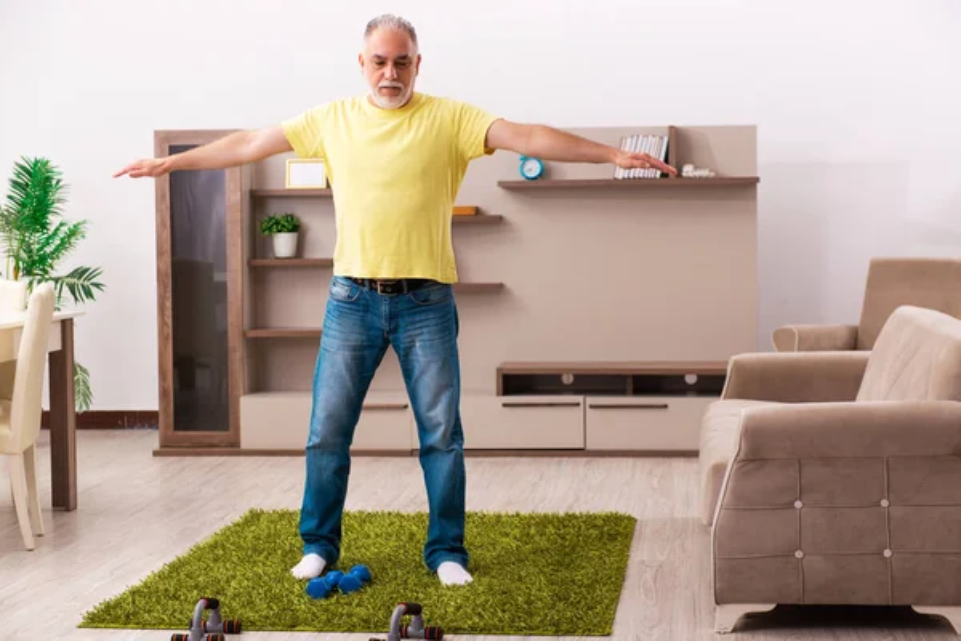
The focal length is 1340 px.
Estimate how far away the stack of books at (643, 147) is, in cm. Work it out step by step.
Opposite edges: (620, 147), (667, 147)
Actual size ≈ 22.4 cm
Size in the image = 667 - 620 = 47 px
Depth = focal length × actual size / size in the image = 1340 × 22.4 / 47 = 638.6 cm
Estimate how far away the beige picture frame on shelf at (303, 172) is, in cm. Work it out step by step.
Opposite edges: (285, 174), (326, 174)
Actual size ≈ 19.9 cm
Size in the image = 326 - 285 = 41 px
Depth = focal length × actual size / size in the image = 1340 × 19.9 / 41 = 650.4 cm
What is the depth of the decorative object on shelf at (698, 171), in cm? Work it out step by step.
Opposite edges: (680, 170), (715, 172)
Actual size ≈ 16.4 cm
Size in the image = √((715 - 680)² + (172 - 170)²) = 35 px
Depth = focal length × actual size / size in the image = 1340 × 16.4 / 35 = 627.9 cm
